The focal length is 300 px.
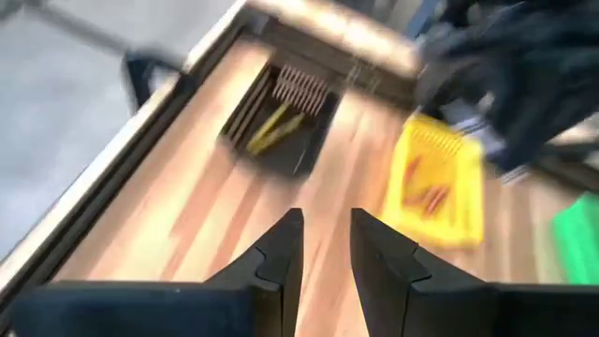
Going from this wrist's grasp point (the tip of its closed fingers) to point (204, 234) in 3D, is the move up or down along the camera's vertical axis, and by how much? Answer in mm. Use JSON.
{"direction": "down", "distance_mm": 51}

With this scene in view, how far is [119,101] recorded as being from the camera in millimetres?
1347

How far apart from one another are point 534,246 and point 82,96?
1625 mm

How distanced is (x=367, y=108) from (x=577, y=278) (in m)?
0.382

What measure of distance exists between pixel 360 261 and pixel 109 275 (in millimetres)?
302

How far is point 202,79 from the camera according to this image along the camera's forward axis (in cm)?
42.4

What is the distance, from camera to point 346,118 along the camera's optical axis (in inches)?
18.56

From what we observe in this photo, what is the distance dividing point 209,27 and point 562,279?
1.850 m

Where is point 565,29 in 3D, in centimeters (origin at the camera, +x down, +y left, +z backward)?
(-8.6, -16.1, -18.3)

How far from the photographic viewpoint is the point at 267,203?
14.63 inches

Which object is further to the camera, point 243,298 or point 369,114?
point 369,114

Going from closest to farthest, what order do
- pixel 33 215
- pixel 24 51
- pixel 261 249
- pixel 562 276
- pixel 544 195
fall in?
pixel 261 249
pixel 562 276
pixel 544 195
pixel 33 215
pixel 24 51

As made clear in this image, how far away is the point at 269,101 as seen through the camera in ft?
1.442

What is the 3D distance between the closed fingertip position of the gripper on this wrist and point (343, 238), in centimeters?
27.7

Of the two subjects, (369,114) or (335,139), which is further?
(369,114)

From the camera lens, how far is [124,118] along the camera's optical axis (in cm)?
131.3

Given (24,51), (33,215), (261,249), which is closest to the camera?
(261,249)

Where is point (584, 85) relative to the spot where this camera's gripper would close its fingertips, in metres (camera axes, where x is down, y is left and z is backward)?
(-0.071, -0.161, -0.072)

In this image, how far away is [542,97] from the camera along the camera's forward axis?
0.191 metres

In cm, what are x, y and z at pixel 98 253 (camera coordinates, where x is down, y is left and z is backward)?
(8.2, 20.3, -30.0)

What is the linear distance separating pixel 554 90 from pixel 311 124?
0.963 ft

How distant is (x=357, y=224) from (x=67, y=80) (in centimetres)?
168.7

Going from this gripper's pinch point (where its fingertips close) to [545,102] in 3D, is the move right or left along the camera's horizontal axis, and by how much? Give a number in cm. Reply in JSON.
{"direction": "right", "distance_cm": 14.4}

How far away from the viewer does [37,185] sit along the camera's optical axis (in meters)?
1.099

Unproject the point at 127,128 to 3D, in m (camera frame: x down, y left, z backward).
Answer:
(-0.051, 0.210, -0.363)

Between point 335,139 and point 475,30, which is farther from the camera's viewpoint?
point 335,139

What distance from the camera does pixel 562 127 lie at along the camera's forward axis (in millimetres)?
197
